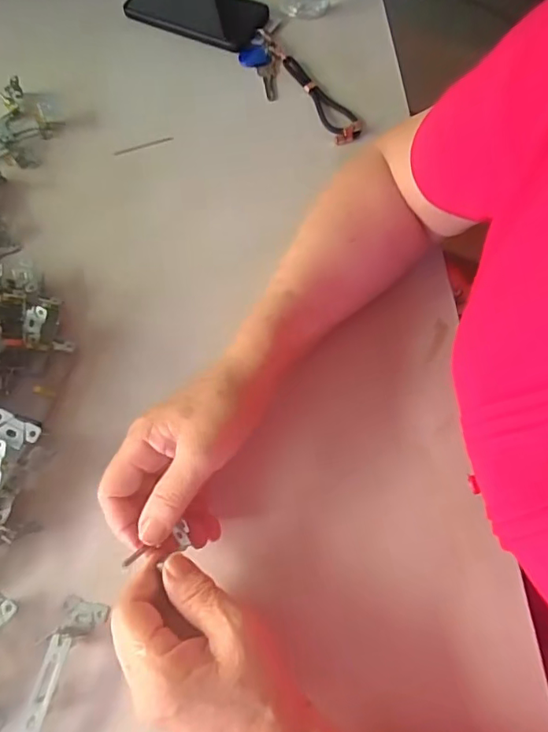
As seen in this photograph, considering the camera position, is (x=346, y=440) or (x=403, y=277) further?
(x=403, y=277)

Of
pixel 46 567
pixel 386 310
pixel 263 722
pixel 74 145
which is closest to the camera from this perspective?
pixel 263 722

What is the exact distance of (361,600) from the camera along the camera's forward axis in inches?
14.12

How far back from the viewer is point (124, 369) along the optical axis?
434 mm

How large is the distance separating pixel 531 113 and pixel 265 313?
201mm

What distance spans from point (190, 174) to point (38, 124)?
0.173 metres

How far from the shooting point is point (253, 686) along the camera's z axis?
275 millimetres

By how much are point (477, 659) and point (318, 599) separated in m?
0.110

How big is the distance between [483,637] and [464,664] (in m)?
0.022

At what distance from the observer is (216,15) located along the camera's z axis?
602mm

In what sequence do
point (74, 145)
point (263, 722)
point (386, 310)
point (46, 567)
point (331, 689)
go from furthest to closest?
point (74, 145) → point (386, 310) → point (46, 567) → point (331, 689) → point (263, 722)

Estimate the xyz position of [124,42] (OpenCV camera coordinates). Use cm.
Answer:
(-18.2, -39.5, 60.0)

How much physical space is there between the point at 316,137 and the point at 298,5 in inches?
8.09

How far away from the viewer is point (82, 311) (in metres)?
0.442

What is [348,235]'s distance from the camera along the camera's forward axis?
0.386 m

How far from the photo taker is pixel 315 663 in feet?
1.127

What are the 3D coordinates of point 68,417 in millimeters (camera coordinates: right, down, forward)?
(-167, 41, 413)

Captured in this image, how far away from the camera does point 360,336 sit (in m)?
0.416

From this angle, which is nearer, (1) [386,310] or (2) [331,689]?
(2) [331,689]

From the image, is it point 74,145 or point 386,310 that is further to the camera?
point 74,145

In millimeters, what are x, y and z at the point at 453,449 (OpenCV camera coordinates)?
(139, 64, 391)

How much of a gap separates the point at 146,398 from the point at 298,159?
29.0cm

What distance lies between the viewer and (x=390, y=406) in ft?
1.306
